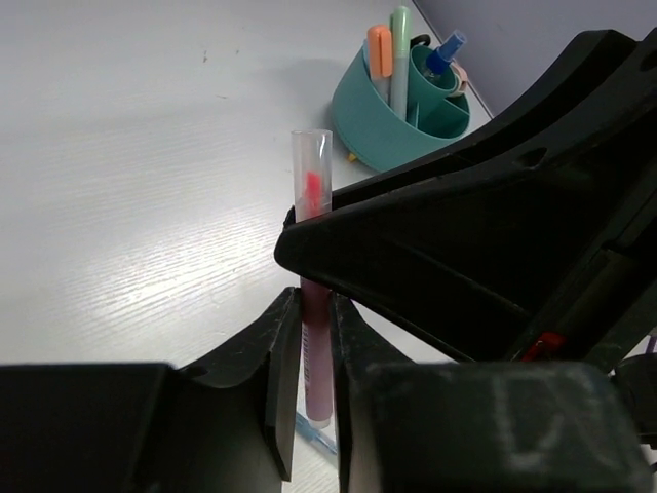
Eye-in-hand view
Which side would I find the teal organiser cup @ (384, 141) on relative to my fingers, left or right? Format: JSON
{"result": "right"}
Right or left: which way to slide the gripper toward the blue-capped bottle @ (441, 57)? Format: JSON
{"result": "right"}
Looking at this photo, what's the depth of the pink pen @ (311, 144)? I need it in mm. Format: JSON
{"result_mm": 124}
